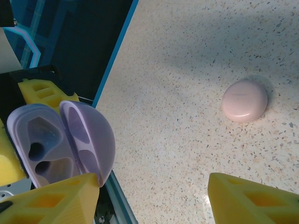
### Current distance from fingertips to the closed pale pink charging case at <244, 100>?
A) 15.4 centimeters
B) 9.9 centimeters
A

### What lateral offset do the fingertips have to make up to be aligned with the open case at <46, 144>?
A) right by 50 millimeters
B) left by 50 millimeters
B

